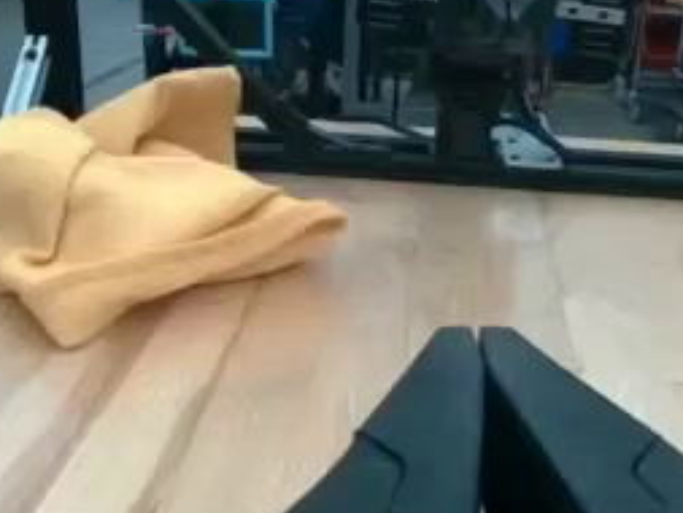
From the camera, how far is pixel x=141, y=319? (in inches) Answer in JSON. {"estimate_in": 20.1}
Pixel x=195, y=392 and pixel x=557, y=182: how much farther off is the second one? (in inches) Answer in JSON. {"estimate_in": 11.9}
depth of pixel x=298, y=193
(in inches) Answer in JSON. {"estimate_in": 28.4}
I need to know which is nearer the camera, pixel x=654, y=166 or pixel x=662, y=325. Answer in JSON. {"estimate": "pixel x=662, y=325"}
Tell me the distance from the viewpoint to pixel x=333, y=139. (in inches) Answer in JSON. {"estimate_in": 30.8}
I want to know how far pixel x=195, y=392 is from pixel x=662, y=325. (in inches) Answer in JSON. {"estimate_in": 10.9}
